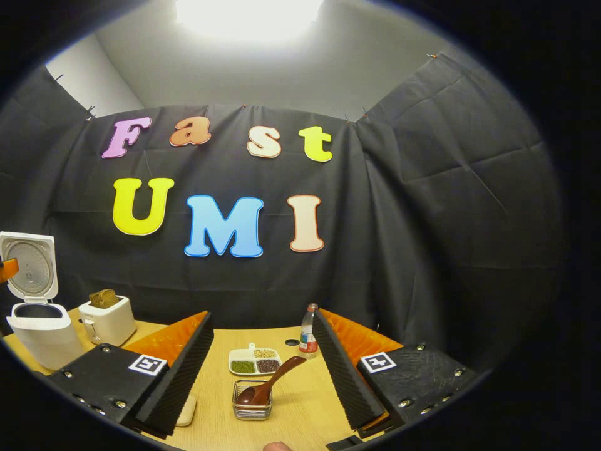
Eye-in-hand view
does the spot at pixel column 204, row 207 exceed 130 centimeters in distance from the camera
No.
Check which of the spot at pixel column 323, row 224 and the spot at pixel column 198, row 276 is farther from the camera. Use a full sentence.
Between the spot at pixel column 323, row 224 and the spot at pixel column 198, row 276, the greater distance from the camera belongs to the spot at pixel column 323, row 224.
Pick the farther one: the spot at pixel column 315, row 141 or the spot at pixel column 168, row 264. Use a full sentence.
Between the spot at pixel column 315, row 141 and the spot at pixel column 168, row 264, the more distant from the lens is the spot at pixel column 315, row 141.
